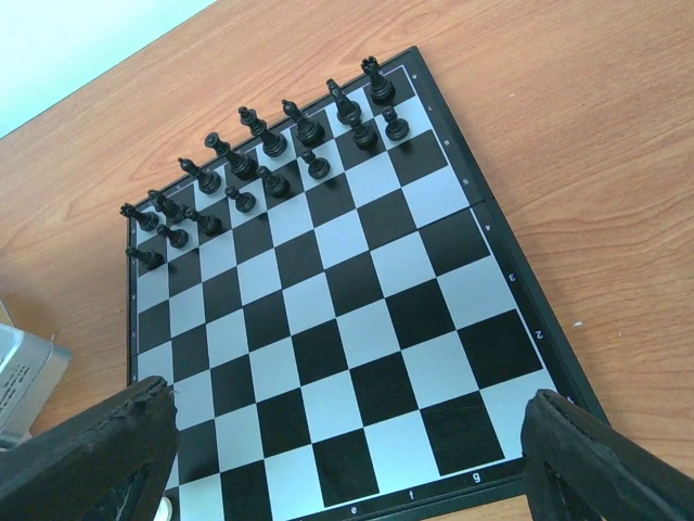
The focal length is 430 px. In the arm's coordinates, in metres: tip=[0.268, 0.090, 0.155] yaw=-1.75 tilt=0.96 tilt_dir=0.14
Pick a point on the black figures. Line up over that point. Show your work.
Black figures: pixel (271, 140)
Where the gripper would land: (464, 425)
Offset right in the picture ≈ -0.116 m
Offset up in the picture ≈ 0.196 m
Picture right, in the arm's axes = (cos(yaw), sin(yaw)) = (cos(-1.75), sin(-1.75)) = (-0.178, -0.984)
Picture up, in the arm's axes = (-sin(yaw), cos(yaw)) = (0.984, -0.178)
Move = offset right · picture right + offset up · picture up = -0.116 · (-0.178, -0.984) + 0.196 · (0.984, -0.178) = (0.214, 0.079) m
New position = tip + move = (0.268, 0.090) + (0.214, 0.079) = (0.482, 0.169) m
Length of the move = √(0.214² + 0.079²) = 0.228 m
Lined up before the move (within 0.02 m)? 0.228 ≥ 0.02, so no
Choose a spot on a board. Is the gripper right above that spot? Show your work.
Board: pixel (358, 315)
Where the gripper would land: (464, 425)
Offset right in the picture ≈ -0.055 m
Offset up in the picture ≈ 0.061 m
Picture right, in the arm's axes = (cos(yaw), sin(yaw)) = (cos(-1.75), sin(-1.75)) = (-0.178, -0.984)
Picture up, in the arm's axes = (-sin(yaw), cos(yaw)) = (0.984, -0.178)
Move = offset right · picture right + offset up · picture up = -0.055 · (-0.178, -0.984) + 0.061 · (0.984, -0.178) = (0.070, 0.043) m
New position = tip + move = (0.268, 0.090) + (0.070, 0.043) = (0.338, 0.133) m
Length of the move = √(0.070² + 0.043²) = 0.082 m
Lined up (within 0.02 m)? 0.082 ≥ 0.02, so no
